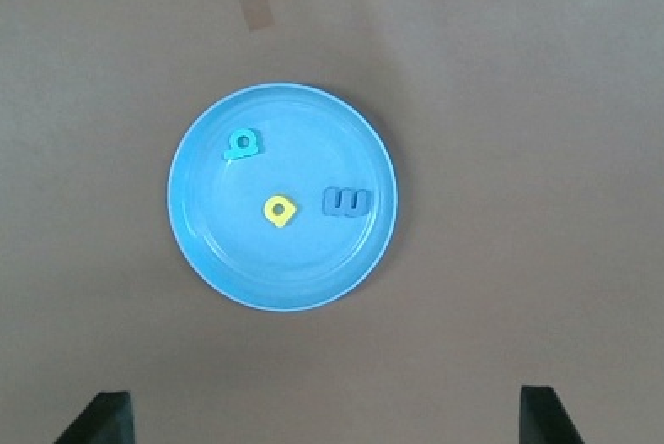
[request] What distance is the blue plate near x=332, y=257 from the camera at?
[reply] 22.9 inches.
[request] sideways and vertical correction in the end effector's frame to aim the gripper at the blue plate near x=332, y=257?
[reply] 1.0 inches left, 2.6 inches down.
